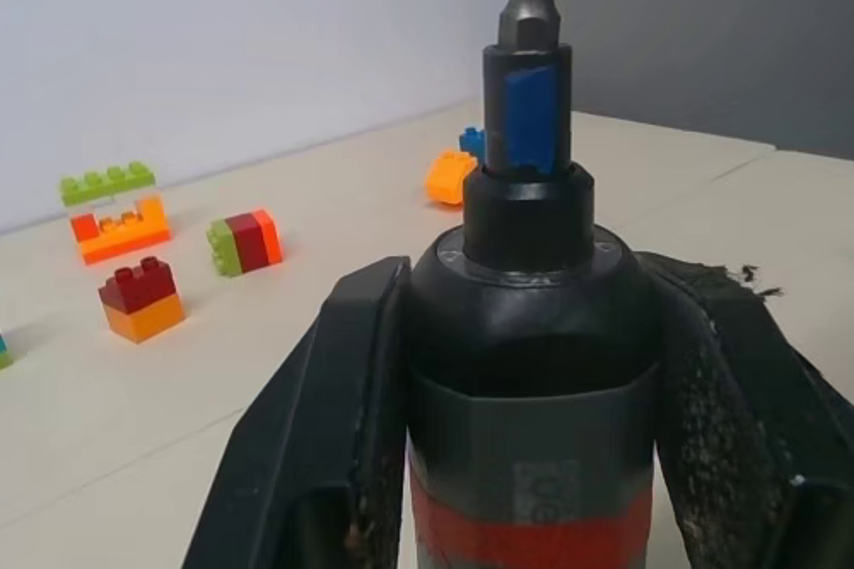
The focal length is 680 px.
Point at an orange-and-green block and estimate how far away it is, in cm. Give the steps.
Position in the image: (243, 240)
Endpoints: (212, 251), (277, 234)
Apparent span = sqrt((277 - 212)^2 + (251 - 234)^2) = 67 px
True span ≈ 4.2 cm
Distance = focal length * true span / apparent span = 680 * 4.2 / 67 = 42.6 cm
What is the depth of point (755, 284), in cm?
37.0
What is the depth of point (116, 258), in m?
0.486
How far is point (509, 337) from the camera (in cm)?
7.6
